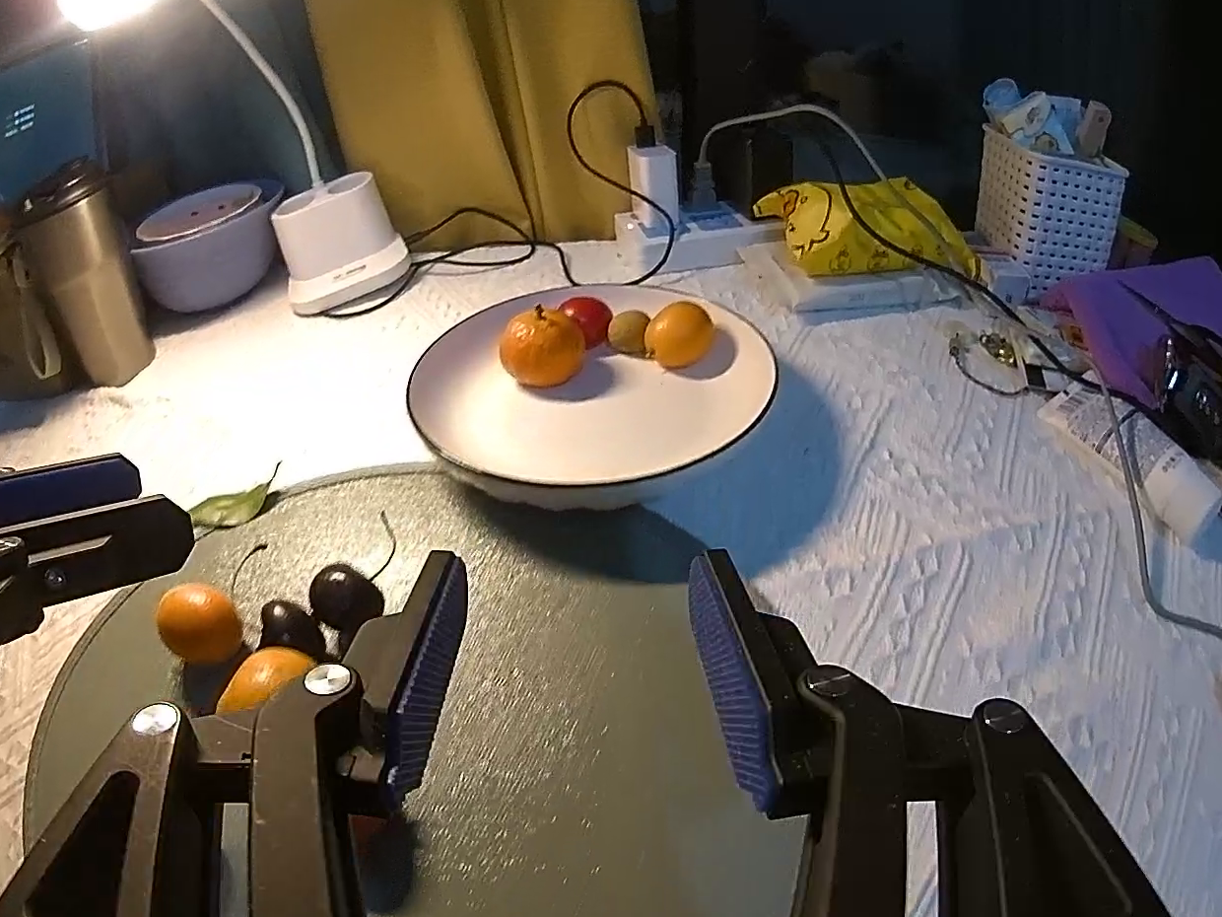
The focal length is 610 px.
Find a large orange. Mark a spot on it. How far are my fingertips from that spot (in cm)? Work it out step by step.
Where the fingertips would meet: pixel (584, 572), depth: about 12.9 cm
Large orange: pixel (544, 345), depth: about 30.1 cm
Forward = object depth - fingertip depth = 30.1 - 12.9 = 17.2 cm
Right of the fingertips: about -1.8 cm
Down from the fingertips: about -6.6 cm
Distance = sqrt(forward^2 + right^2 + down^2) = sqrt(17.2^2 + (-1.8)^2 + (-6.6)^2) = 18.5 cm
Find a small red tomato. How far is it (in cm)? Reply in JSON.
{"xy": [582, 310], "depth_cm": 33.8}
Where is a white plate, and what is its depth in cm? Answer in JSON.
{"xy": [626, 430], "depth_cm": 28.8}
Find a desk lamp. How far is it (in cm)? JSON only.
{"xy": [341, 247], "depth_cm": 45.3}
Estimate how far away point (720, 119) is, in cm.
47.2
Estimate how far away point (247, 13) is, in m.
0.339
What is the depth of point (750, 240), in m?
0.431
